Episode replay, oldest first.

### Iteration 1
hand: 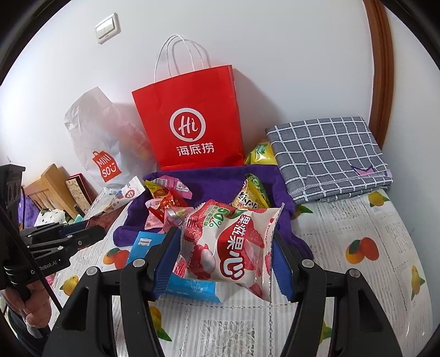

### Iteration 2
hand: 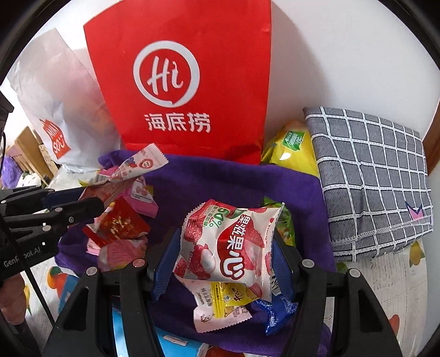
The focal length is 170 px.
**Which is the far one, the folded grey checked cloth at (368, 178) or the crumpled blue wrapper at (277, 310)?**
the folded grey checked cloth

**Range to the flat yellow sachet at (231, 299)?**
approximately 4.6 in

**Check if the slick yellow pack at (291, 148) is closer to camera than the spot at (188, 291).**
no

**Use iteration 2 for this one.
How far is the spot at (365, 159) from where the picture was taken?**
approximately 7.5 in

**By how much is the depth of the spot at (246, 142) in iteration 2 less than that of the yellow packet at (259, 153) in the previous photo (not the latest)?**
8.1 in

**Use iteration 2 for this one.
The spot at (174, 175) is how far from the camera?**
approximately 9.7 in

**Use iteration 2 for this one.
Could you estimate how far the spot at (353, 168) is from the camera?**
approximately 7.4 in

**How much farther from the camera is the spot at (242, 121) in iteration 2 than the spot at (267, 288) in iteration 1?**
3.7 in

